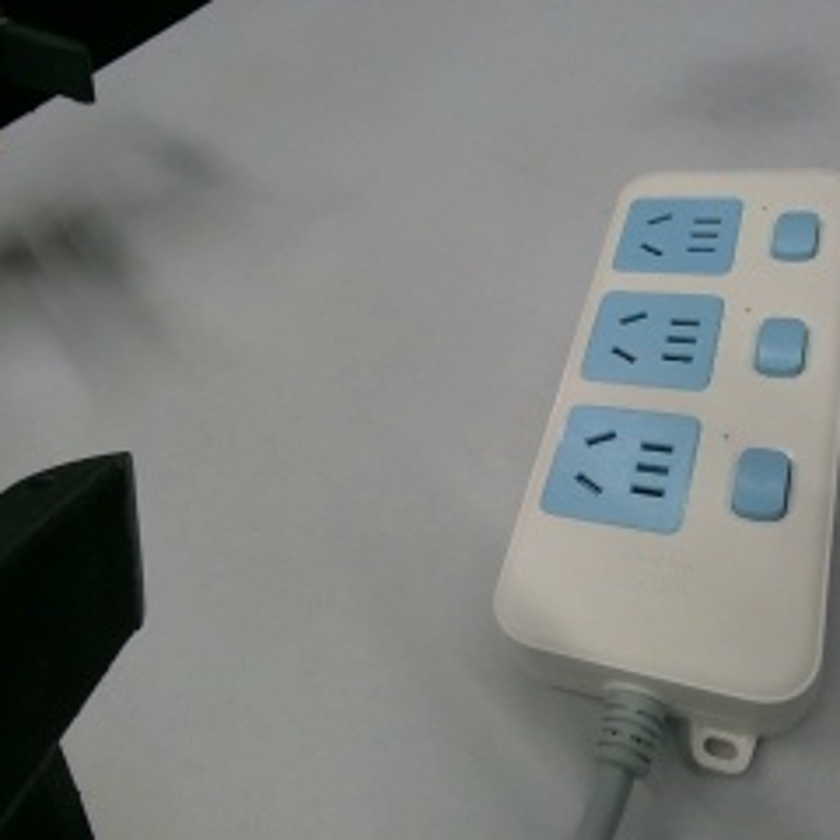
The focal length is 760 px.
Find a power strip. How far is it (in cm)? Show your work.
Location: (659, 596)
Opposite edges: (539, 452), (835, 477)
Size in the image = √((835 - 539)² + (477 - 452)²) = 297 px
True size ≈ 7.0 cm
Depth = focal length × true size / size in the image = 760 × 7.0 / 297 = 17.9 cm
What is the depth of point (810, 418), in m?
0.183
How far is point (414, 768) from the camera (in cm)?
19.2
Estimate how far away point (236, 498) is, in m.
0.263
